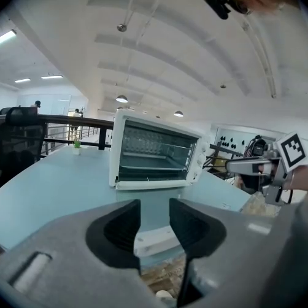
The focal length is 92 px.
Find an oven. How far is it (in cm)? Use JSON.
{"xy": [154, 156], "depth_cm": 57.2}
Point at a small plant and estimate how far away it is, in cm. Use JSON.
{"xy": [77, 143], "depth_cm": 49.4}
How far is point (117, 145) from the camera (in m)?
0.26
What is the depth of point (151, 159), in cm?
51.9
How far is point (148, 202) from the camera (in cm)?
28.5
